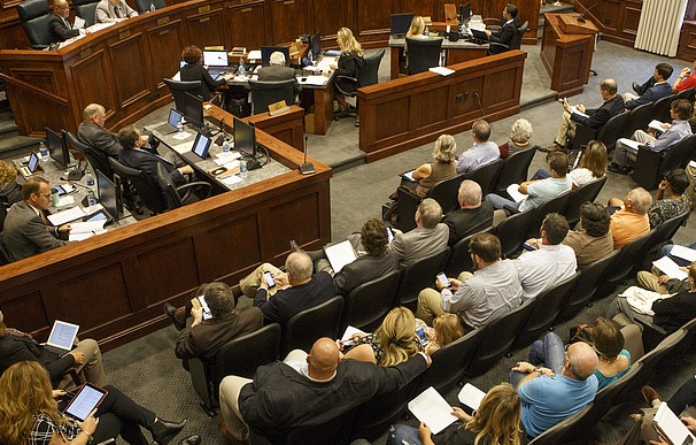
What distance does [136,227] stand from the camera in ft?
15.1

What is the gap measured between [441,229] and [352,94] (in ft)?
13.8

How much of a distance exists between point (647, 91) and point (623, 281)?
11.2 feet

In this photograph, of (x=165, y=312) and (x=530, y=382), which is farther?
(x=165, y=312)

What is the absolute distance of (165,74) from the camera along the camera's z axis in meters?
9.03

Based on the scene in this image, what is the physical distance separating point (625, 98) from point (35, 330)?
22.8 feet

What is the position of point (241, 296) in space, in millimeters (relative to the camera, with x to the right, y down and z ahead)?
(-857, 597, 5143)

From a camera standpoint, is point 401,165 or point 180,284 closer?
point 180,284

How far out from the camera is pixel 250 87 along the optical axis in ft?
24.1

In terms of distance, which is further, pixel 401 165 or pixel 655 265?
pixel 401 165

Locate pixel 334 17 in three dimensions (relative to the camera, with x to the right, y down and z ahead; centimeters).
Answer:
(-22, -350, 1092)

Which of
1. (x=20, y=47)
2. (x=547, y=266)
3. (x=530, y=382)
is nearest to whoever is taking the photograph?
(x=530, y=382)

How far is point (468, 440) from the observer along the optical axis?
9.44 ft

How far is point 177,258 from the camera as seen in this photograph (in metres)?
4.83

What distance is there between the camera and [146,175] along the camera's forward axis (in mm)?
5427

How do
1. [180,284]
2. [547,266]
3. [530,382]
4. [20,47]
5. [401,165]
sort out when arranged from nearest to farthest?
[530,382]
[547,266]
[180,284]
[401,165]
[20,47]

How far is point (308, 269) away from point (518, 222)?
2.05 metres

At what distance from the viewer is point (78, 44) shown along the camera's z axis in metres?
7.08

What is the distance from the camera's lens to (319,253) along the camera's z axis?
4.70 m

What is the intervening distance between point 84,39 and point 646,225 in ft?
20.1

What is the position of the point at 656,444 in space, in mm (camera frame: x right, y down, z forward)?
(1586, 1140, 3148)

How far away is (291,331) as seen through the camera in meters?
3.96

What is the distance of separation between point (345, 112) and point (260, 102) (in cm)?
166
